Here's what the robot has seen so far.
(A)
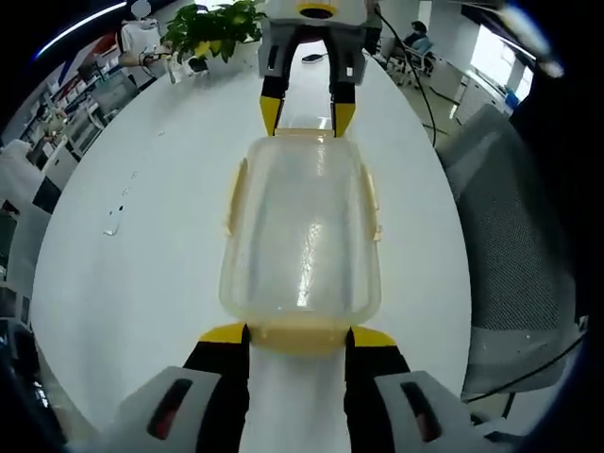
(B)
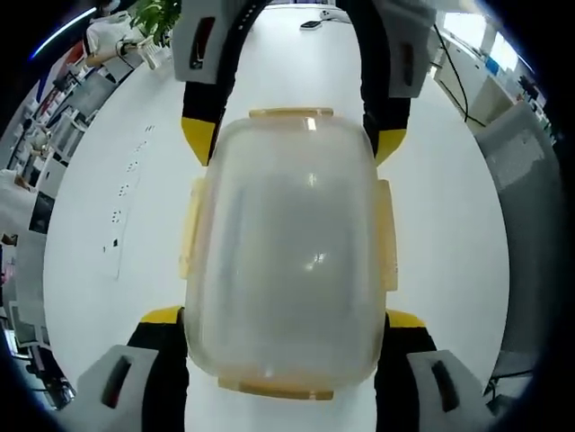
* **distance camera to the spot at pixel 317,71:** 25.3 cm
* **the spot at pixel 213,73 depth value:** 6.1 cm
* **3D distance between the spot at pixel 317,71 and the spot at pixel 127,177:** 37.3 cm
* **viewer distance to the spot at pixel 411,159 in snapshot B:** 18.4 cm
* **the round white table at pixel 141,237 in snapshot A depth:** 24.0 cm
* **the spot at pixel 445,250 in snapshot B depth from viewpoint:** 14.9 cm
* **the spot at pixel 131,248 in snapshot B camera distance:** 18.7 cm
